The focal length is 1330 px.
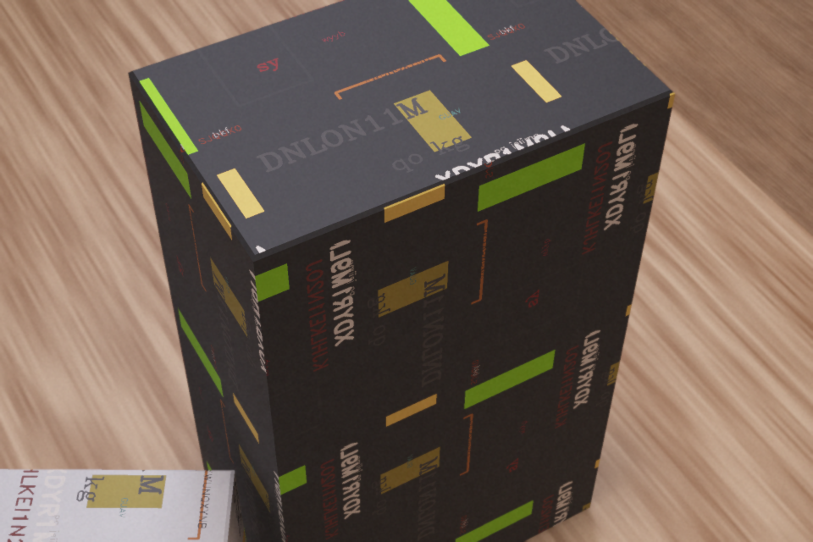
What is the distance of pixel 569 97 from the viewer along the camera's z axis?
0.910 feet

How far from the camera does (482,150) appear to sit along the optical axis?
267 millimetres

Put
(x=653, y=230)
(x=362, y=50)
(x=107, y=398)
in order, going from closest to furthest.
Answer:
(x=362, y=50) → (x=107, y=398) → (x=653, y=230)

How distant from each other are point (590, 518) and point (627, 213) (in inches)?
5.17

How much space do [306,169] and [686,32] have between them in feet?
6.049

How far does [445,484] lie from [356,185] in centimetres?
11.3

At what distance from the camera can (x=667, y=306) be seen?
0.456 meters

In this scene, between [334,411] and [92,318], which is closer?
[334,411]

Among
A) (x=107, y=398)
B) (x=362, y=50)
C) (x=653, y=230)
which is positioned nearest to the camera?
(x=362, y=50)

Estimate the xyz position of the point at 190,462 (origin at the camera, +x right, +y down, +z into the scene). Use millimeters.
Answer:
(-67, 59, 412)

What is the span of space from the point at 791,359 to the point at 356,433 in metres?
0.194

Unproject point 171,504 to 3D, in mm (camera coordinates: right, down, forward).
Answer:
(-56, 56, 317)

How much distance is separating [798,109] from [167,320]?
160.8 centimetres

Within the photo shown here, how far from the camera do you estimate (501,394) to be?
0.328 m

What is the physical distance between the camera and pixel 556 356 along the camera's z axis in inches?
12.95

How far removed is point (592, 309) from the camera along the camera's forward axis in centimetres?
32.2

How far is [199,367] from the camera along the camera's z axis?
33.9 cm

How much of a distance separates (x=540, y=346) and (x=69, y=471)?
4.65 inches

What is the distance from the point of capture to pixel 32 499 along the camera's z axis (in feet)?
1.042

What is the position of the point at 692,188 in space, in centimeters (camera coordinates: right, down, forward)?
(10.6, -3.1, 49.4)

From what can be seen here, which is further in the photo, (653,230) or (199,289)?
(653,230)

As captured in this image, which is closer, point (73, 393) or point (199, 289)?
point (199, 289)

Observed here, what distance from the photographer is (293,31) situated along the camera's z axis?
0.291 m
